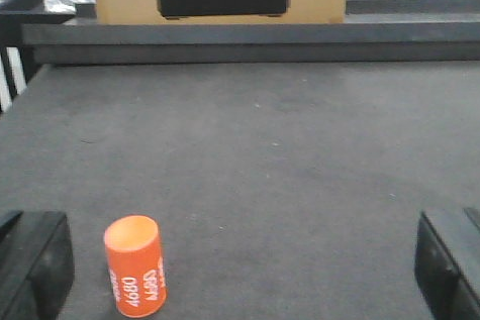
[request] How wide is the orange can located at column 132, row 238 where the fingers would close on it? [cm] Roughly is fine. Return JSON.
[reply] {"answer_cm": 4}
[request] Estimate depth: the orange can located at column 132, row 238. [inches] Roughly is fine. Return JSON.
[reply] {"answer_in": 17}
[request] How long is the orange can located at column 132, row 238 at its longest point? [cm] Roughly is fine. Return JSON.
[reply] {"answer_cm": 9}
